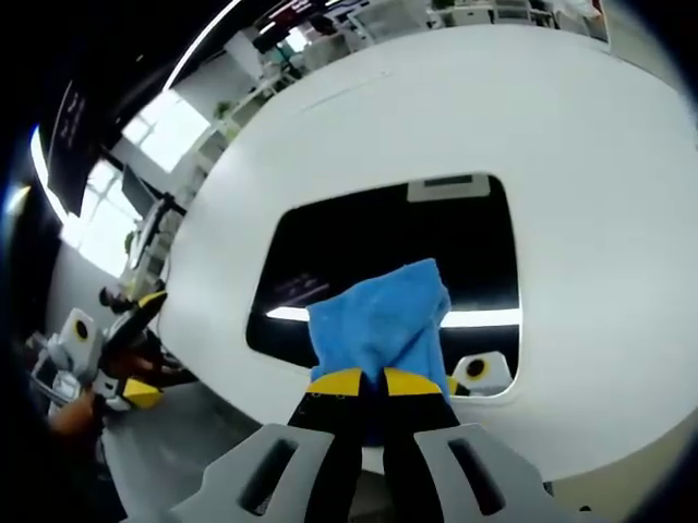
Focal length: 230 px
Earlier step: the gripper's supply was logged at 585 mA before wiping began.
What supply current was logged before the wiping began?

The logged supply current was 585 mA.

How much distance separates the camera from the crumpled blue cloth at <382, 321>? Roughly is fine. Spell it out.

Eleven centimetres

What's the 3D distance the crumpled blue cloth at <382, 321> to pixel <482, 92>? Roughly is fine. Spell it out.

Thirty-two centimetres

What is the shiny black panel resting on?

The shiny black panel is resting on the white table.

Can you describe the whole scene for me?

A wide-angle view looks out over a large white table with a shiny black rectangular panel on it, and a gripper in the foreground is holding a blue cloth. Off to the left, another similar gripper device with yellow tips can be seen near a person's hand. The background looks like a bright office or lab with windows, desks and strip lights.

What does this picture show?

A gripper with yellow-tipped black fingers holds a blue cloth over a glossy black panel on a white table.

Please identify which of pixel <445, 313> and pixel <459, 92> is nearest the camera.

Pixel <445, 313>

